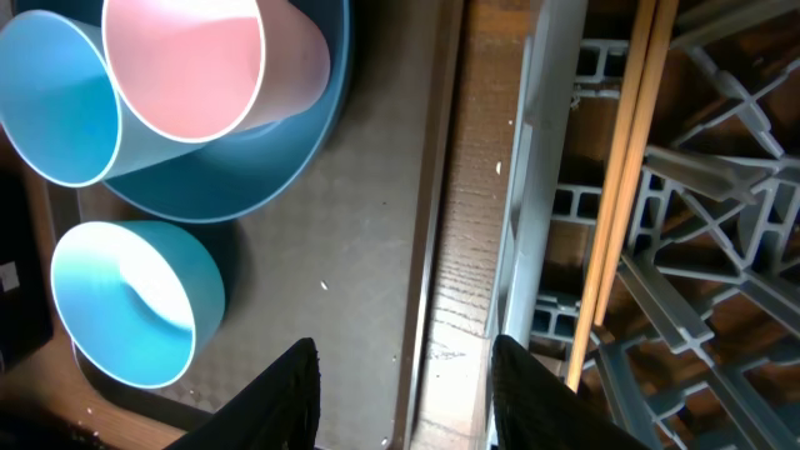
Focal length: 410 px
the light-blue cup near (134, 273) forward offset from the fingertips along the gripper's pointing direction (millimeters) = 196
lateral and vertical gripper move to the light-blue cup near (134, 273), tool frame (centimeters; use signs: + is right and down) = -21, 9
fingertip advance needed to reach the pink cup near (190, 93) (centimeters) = 12
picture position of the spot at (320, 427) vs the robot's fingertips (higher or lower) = lower
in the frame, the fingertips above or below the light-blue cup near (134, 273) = below
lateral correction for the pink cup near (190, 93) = left
